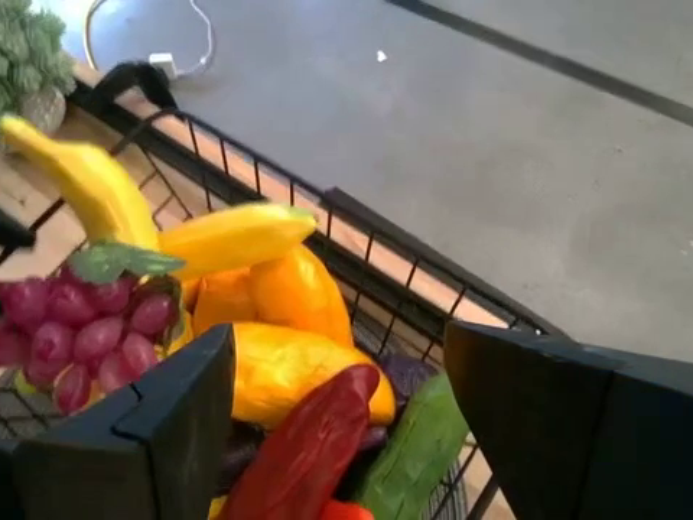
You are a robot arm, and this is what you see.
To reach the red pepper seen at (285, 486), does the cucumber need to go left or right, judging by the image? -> left
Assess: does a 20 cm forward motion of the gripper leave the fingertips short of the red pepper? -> No.
